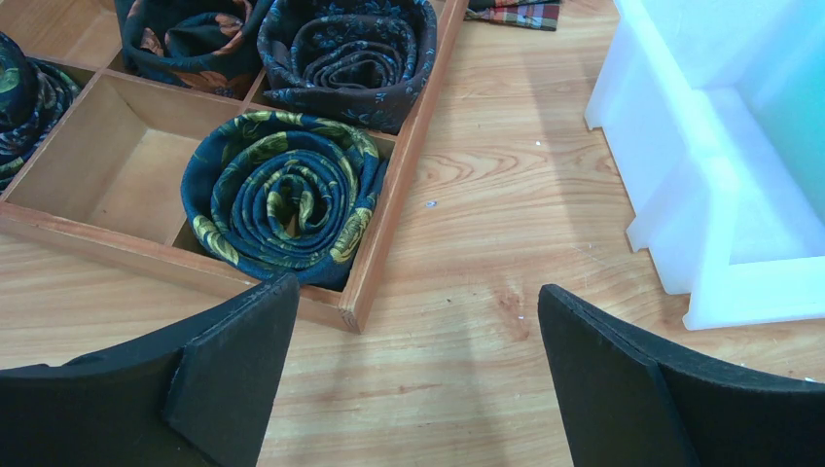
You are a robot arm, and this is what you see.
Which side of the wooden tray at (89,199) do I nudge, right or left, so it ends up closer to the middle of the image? left
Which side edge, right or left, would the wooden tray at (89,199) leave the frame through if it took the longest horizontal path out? right
